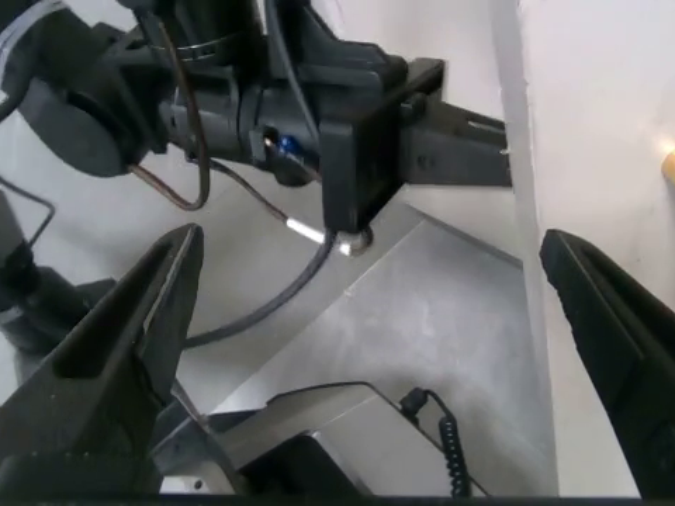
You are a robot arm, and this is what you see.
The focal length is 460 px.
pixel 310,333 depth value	1059 mm
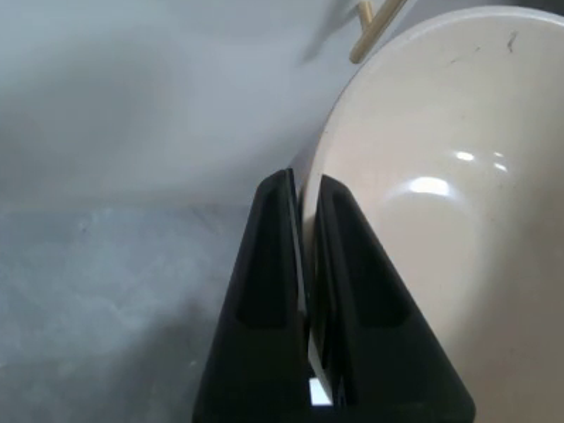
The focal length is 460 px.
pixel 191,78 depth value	400 mm
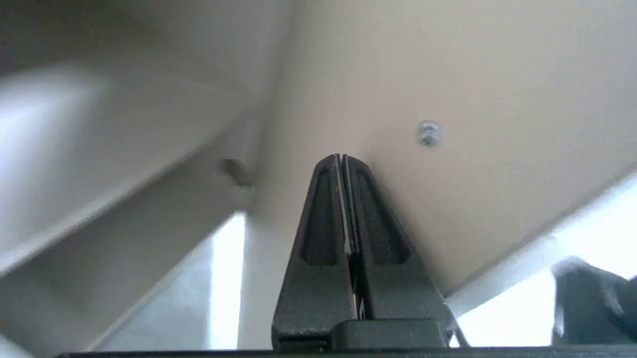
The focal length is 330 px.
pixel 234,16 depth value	454 mm
